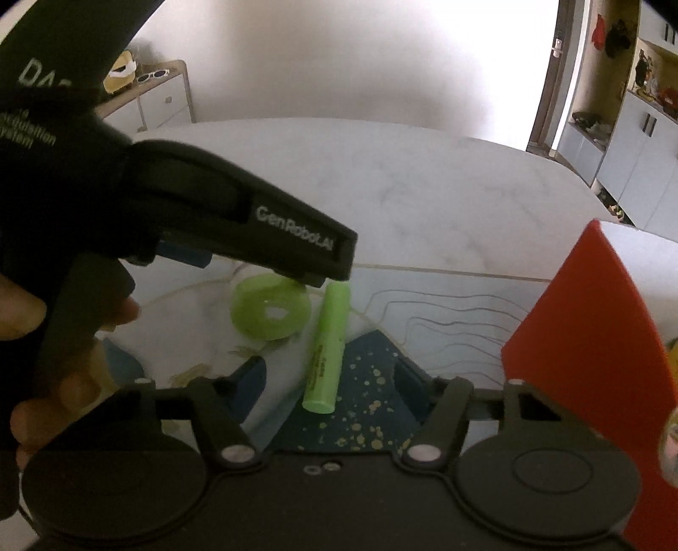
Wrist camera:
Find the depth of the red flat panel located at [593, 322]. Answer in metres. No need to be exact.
I'd say 0.10 m.
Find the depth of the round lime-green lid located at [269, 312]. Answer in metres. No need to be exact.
I'd say 0.16 m.
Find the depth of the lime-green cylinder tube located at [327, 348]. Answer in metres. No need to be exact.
I'd say 0.17 m.
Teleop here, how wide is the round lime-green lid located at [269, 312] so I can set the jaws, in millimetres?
roughly 44 mm
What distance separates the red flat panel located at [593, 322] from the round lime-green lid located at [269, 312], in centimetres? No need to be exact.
Around 15 cm.
